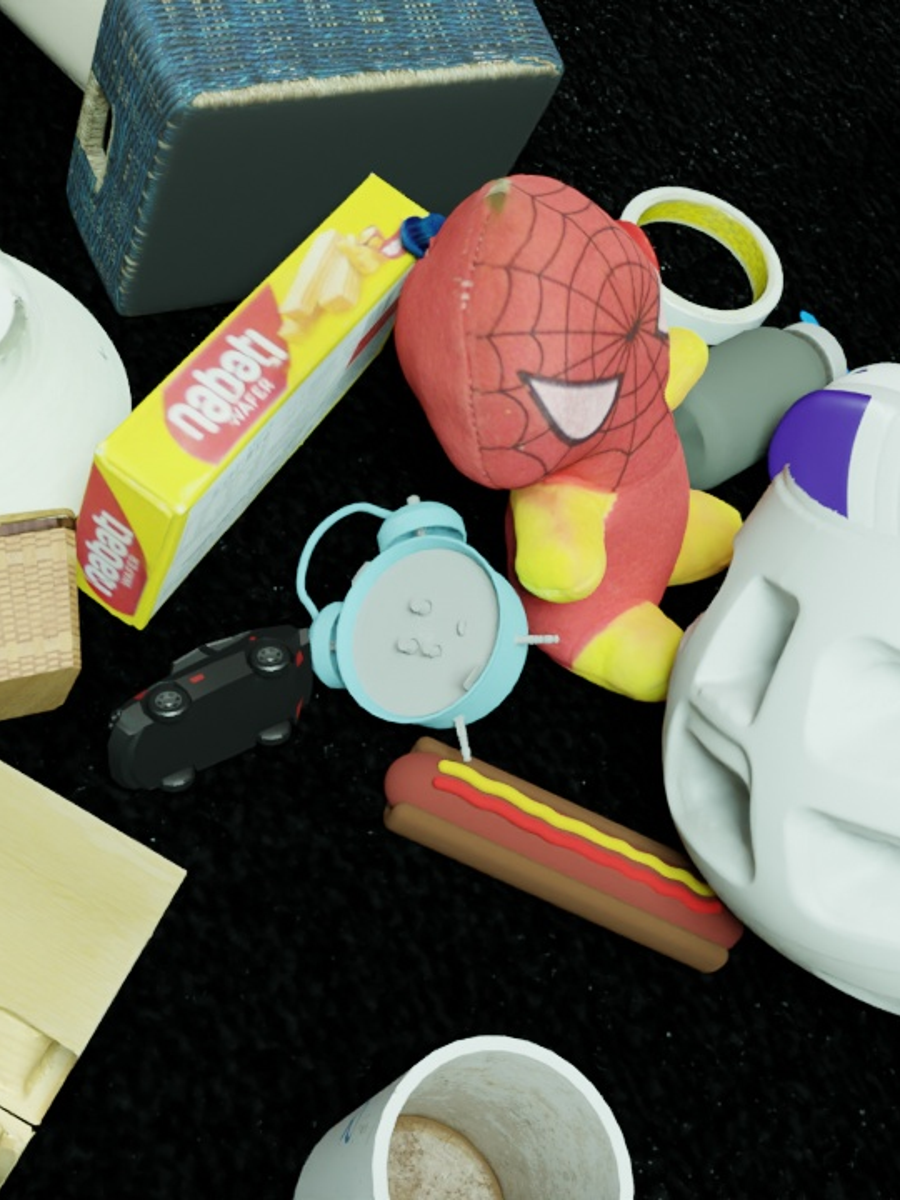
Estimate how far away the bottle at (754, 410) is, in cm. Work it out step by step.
Opposite edges: (835, 338), (690, 484)
Real size ≈ 10.0 cm
Size in pixels = sqrt((835 - 690)^2 + (484 - 338)^2) = 206 px
Focal length ≈ 1530 px
Depth = focal length * real size / size in pixels = 1530 * 10.0 / 206 = 74.3 cm
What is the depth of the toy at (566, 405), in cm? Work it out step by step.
Opposite edges: (446, 215), (672, 667)
Real size ≈ 20.3 cm
Size in pixels = sqrt((672 - 446)^2 + (667 - 215)^2) = 505 px
Depth = focal length * real size / size in pixels = 1530 * 20.3 / 505 = 61.5 cm
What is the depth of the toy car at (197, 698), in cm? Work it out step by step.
Opposite edges: (107, 759), (310, 661)
Real size ≈ 8.6 cm
Size in pixels = sqrt((310 - 107)^2 + (759 - 661)^2) = 225 px
Depth = focal length * real size / size in pixels = 1530 * 8.6 / 225 = 58.5 cm
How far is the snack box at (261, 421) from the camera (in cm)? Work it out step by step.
Opposite edges: (413, 201), (81, 584)
Real size ≈ 21.0 cm
Size in pixels = sqrt((413 - 81)^2 + (584 - 201)^2) = 507 px
Depth = focal length * real size / size in pixels = 1530 * 21.0 / 507 = 63.4 cm
